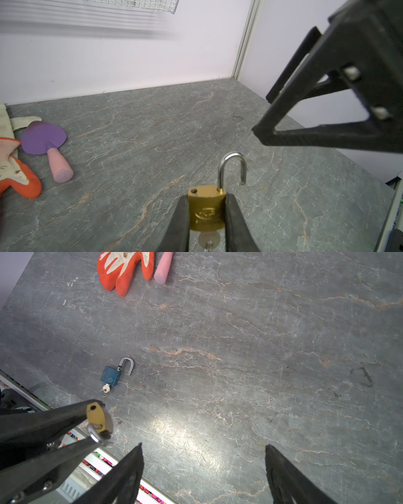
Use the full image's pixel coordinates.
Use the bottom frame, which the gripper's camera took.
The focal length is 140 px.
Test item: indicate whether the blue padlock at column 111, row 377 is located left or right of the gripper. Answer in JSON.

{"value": "left"}

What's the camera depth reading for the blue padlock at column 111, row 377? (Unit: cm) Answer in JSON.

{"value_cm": 32.8}

